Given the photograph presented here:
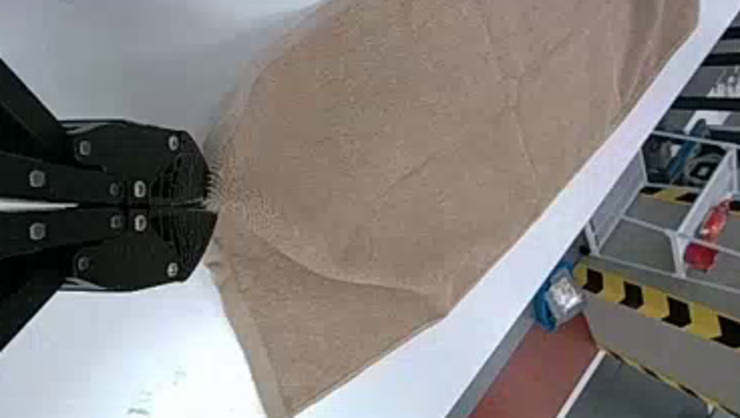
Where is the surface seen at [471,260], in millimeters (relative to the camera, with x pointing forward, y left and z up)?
(476, -110, -56)

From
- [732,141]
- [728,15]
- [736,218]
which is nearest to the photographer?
[728,15]

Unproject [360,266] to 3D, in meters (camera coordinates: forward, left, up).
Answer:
(0.397, 0.008, -0.052)

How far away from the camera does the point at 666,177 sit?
7.938ft

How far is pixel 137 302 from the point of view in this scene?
0.290 meters

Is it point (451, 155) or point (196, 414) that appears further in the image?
point (451, 155)

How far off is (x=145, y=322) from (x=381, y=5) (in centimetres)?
29.8

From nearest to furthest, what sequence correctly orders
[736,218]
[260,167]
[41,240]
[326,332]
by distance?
[41,240] → [260,167] → [326,332] → [736,218]

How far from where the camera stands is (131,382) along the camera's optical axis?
0.984 feet

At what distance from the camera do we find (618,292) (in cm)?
213.7

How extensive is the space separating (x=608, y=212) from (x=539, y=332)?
711 millimetres

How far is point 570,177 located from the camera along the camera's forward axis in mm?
552

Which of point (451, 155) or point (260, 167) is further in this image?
point (451, 155)

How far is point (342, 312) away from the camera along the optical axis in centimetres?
39.5

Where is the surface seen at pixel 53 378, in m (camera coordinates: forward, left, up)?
(0.270, 0.199, -0.107)

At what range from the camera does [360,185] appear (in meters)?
0.381

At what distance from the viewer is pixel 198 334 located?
32.1 centimetres

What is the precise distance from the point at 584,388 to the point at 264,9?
10.497 feet

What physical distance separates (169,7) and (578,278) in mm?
2417

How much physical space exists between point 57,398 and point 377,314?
25.2cm

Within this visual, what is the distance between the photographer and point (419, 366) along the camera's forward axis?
0.476 meters

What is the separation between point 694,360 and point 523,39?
2.316 m
